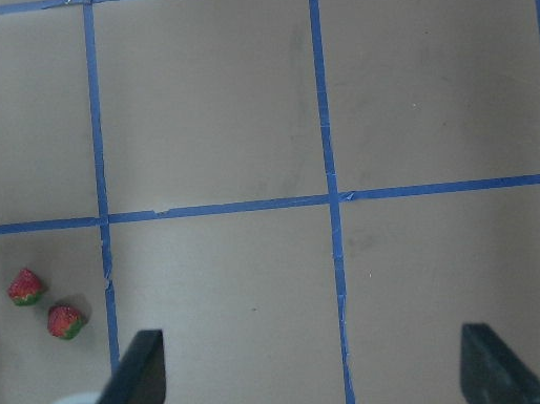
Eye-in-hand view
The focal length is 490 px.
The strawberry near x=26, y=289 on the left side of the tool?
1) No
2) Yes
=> 2
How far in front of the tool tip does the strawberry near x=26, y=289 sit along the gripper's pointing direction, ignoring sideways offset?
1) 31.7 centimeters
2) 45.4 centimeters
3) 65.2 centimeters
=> 1
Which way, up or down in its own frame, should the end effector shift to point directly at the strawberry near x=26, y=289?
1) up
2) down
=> 2
